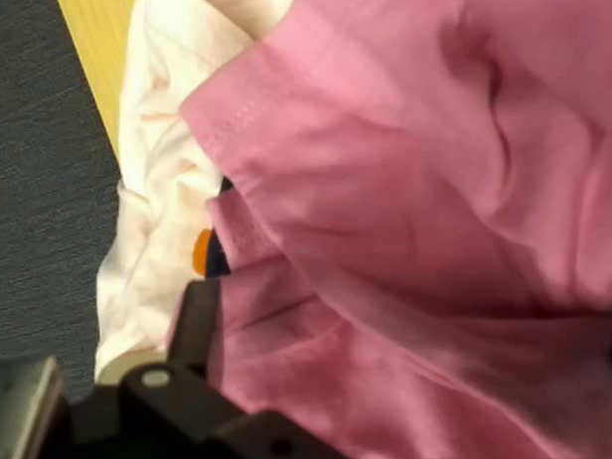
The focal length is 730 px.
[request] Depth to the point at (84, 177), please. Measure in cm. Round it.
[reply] 119 centimetres
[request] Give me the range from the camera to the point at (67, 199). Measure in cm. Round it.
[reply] 122 centimetres
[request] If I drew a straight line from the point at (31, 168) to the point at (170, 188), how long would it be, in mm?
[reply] 1063 millimetres
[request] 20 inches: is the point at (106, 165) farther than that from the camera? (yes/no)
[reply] yes
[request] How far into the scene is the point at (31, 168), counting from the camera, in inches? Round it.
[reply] 48 inches
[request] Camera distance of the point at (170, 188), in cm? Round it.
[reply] 25 centimetres
